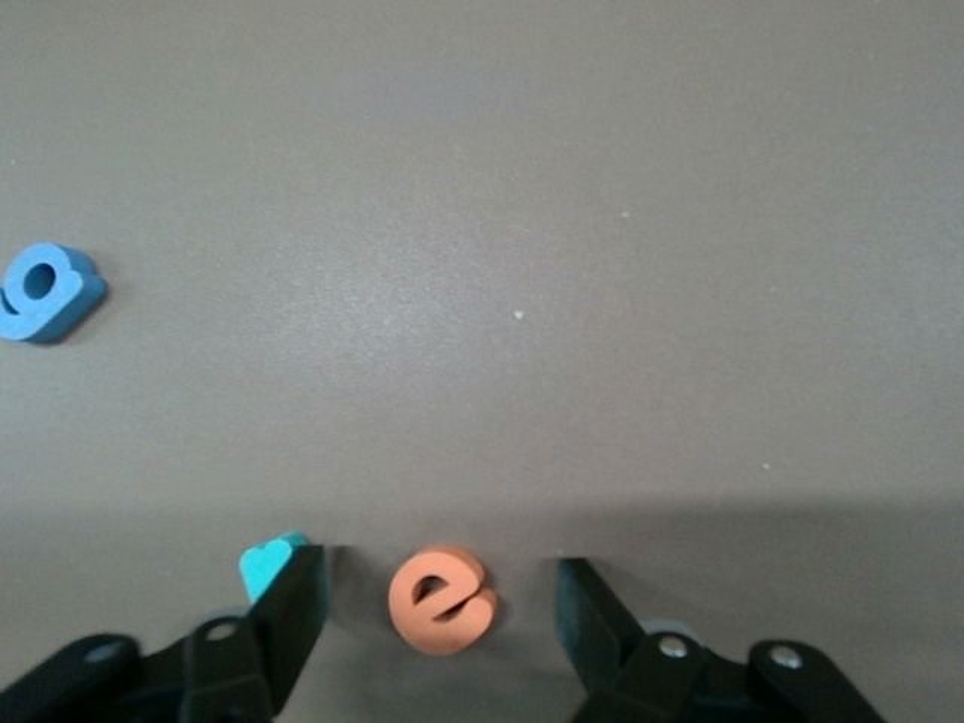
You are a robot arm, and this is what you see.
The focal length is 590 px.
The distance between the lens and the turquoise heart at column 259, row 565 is 154 millimeters.
